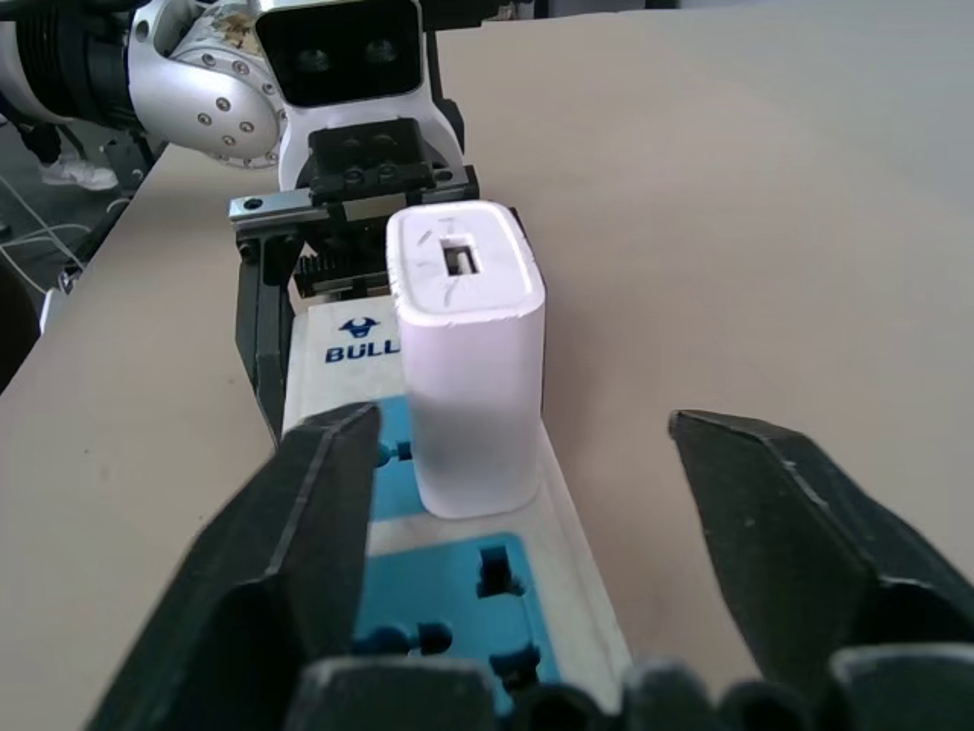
Okay, and how long is the white charger located at <464, 277> (centimetres)? No need to be exact. Use a full sentence.

The longest measurement of the white charger located at <464, 277> is around 7 cm.

Please tell me the depth of the white charger located at <464, 277> as seen from the camera. Report lengths in centimetres. No need to be exact. Use a full sentence.

From the look of it, the white charger located at <464, 277> is 11 cm from the camera.

